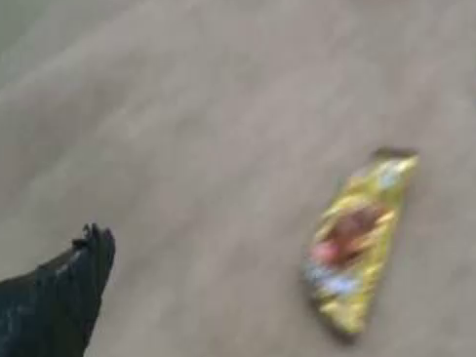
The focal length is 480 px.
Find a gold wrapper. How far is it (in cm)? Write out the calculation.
Position in the image: (352, 243)
Edges: (318, 224), (391, 249)
Size in pixels = sqrt((391 - 318)**2 + (249 - 224)**2) = 77 px
Actual size ~ 7.7 cm
Distance from the camera = focal length * actual size / size in pixels = 480 * 7.7 / 77 = 48.0 cm
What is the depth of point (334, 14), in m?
0.756
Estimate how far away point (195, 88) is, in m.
0.627
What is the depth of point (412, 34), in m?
0.736
